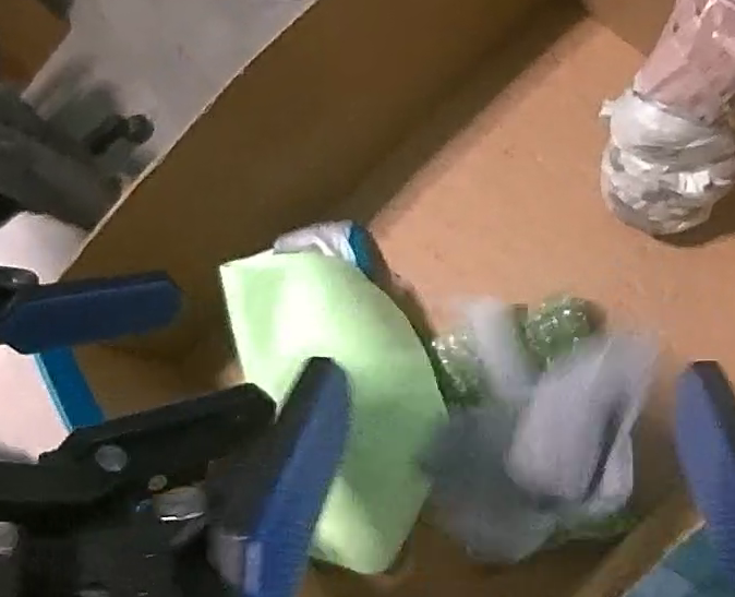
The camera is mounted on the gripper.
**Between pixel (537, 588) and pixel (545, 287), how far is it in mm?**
Approximately 138 mm

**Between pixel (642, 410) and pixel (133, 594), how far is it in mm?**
Approximately 245 mm

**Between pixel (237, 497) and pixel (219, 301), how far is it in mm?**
Approximately 274 mm

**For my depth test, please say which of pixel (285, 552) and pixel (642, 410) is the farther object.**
Pixel (642, 410)

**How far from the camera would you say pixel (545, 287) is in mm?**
Approximately 300 mm

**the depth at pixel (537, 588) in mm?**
Approximately 272 mm

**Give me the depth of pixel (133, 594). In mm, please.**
Approximately 74 mm

